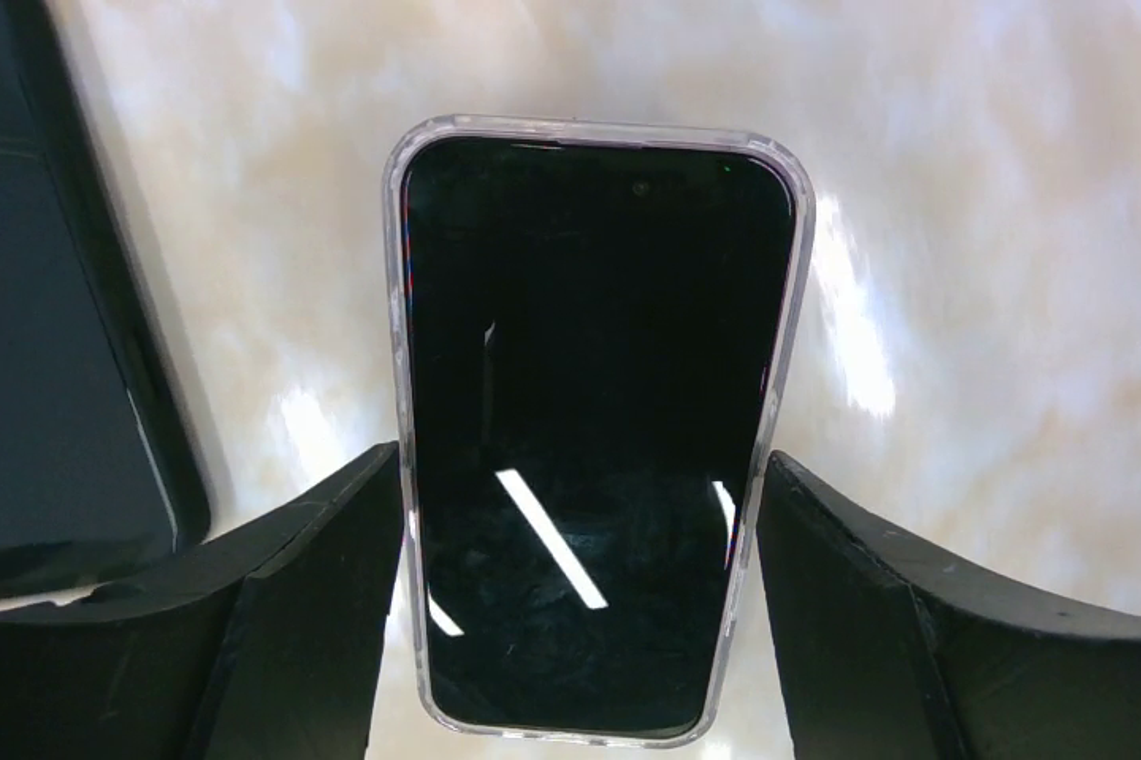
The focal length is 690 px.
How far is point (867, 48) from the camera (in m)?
0.15
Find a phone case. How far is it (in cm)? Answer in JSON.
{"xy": [582, 133], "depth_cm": 11.4}
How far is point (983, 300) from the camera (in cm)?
16.0
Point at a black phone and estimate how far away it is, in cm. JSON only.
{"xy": [45, 463], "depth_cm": 17.1}
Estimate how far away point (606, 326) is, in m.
0.13
